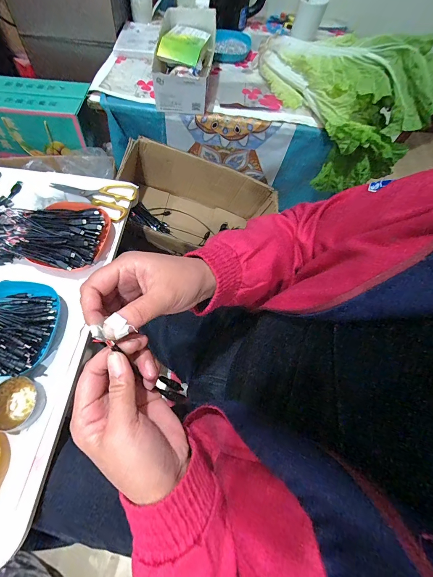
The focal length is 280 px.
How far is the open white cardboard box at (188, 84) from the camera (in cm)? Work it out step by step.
Opposite edges: (191, 7), (173, 113)
Actual span ≈ 26.4 cm
Span in the image = √((191 − 173)² + (113 − 7)²) = 108 px
Depth = focal length × actual span / span in the image = 280 × 26.4 / 108 = 68.4 cm
